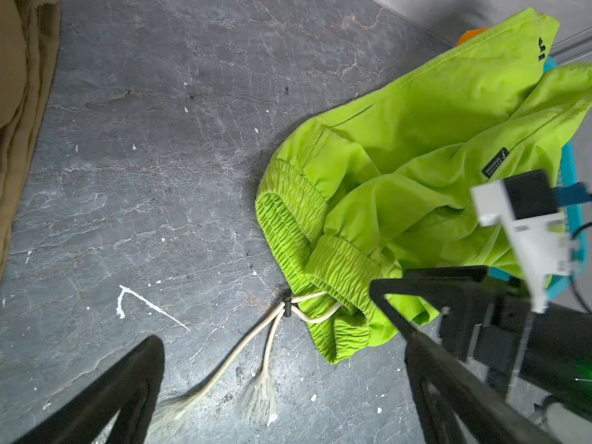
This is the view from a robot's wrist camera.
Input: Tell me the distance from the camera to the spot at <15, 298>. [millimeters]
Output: 170 millimeters
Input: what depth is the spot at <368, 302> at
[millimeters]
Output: 240 millimeters
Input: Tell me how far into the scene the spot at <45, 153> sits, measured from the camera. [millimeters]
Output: 179 millimeters
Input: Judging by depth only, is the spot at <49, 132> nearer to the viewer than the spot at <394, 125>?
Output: yes
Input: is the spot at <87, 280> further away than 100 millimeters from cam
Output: yes
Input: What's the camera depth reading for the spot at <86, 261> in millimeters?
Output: 190 millimeters
